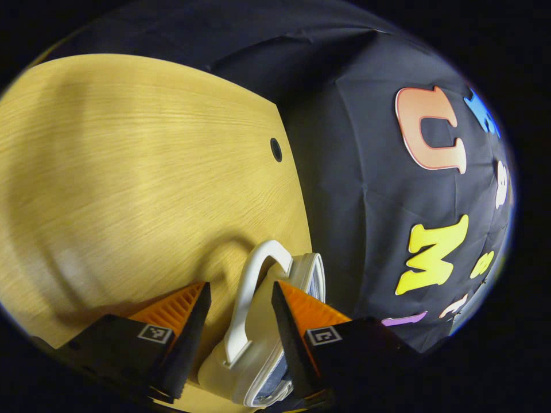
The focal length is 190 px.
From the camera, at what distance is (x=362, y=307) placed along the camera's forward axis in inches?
22.68

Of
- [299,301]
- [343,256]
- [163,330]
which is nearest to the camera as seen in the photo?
[163,330]

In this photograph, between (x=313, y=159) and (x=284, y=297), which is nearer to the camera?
(x=284, y=297)

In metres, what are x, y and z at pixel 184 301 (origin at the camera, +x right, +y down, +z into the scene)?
(-0.056, 0.070, 0.091)

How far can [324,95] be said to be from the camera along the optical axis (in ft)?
1.14

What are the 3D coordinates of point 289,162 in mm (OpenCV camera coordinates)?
(33, -109, 385)

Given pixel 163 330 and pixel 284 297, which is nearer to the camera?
pixel 163 330

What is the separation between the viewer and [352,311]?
1.992 ft

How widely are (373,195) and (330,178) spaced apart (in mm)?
122

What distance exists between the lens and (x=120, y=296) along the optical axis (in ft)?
0.20

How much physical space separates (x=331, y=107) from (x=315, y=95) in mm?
50

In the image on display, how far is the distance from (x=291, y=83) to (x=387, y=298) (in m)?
0.85

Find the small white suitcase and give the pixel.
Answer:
(226,373)

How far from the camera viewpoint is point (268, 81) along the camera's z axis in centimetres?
35.5

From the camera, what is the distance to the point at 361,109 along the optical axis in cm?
33.7

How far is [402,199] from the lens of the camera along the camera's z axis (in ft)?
1.29

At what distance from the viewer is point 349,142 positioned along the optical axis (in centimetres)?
38.2

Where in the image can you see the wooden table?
(122, 172)

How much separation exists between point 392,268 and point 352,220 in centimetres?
25.2
